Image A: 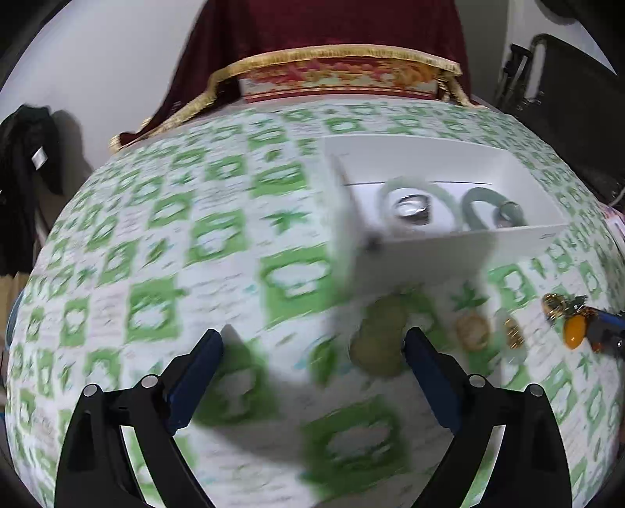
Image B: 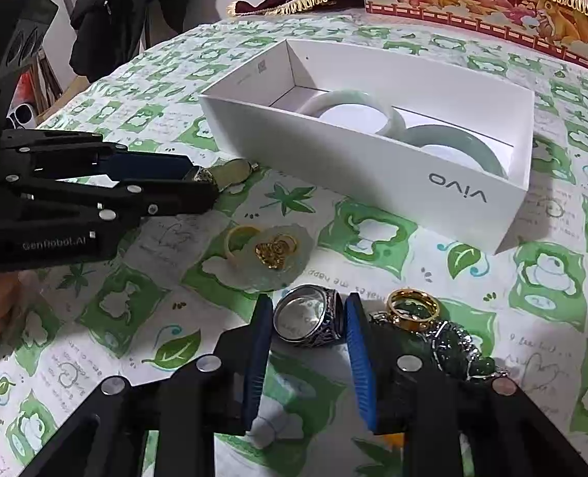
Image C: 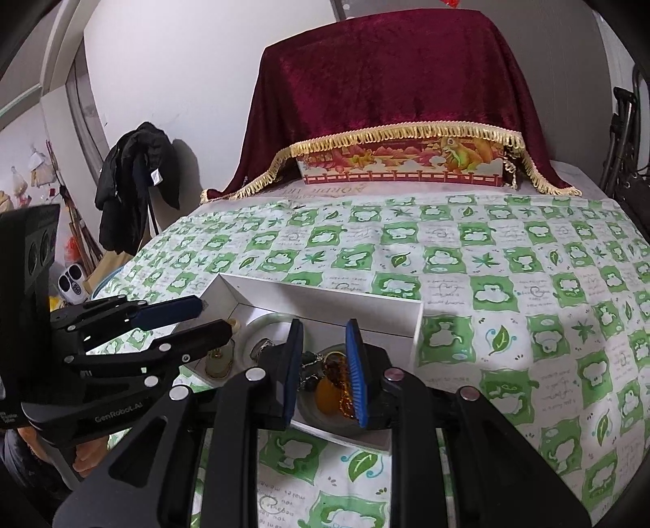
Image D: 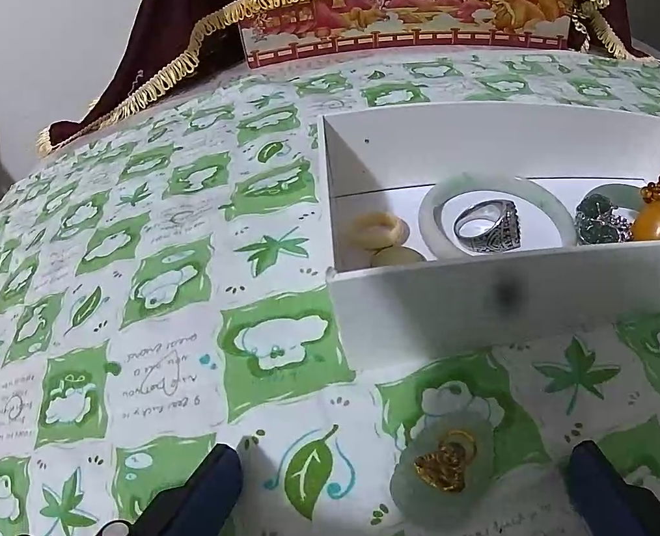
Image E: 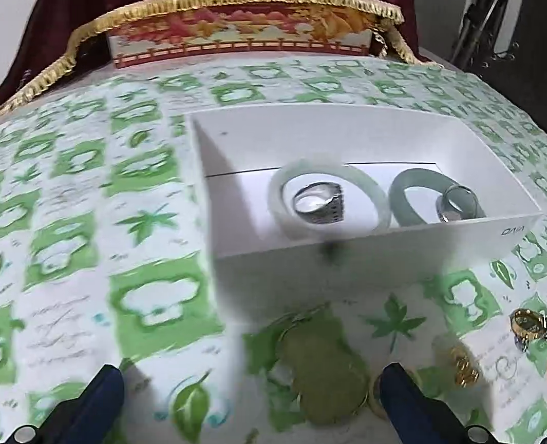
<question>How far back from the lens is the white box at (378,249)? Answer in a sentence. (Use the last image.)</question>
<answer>From the lens, the white box at (378,249) is about 11.0 cm away.</answer>
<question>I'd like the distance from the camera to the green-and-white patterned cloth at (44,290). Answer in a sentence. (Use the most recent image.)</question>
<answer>The depth of the green-and-white patterned cloth at (44,290) is 11.7 cm.</answer>
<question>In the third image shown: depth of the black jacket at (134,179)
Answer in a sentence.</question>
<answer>The black jacket at (134,179) has a depth from the camera of 73.5 cm.</answer>
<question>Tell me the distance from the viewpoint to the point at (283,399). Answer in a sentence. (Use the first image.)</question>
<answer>The z-distance from the camera to the point at (283,399) is 9.6 cm.</answer>
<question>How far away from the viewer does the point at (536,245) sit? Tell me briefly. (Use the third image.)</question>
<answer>The depth of the point at (536,245) is 20.6 cm.</answer>
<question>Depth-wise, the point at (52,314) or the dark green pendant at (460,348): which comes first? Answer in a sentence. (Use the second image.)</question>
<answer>Measured from the camera, the closer of the point at (52,314) and the dark green pendant at (460,348) is the dark green pendant at (460,348).</answer>
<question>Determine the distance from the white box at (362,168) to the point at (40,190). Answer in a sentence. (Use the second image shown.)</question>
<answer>Between the white box at (362,168) and the point at (40,190), the distance is 14.4 cm.</answer>
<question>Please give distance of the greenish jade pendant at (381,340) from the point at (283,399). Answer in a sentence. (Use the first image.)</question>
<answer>The straight-line distance between the greenish jade pendant at (381,340) and the point at (283,399) is 5.5 cm.</answer>
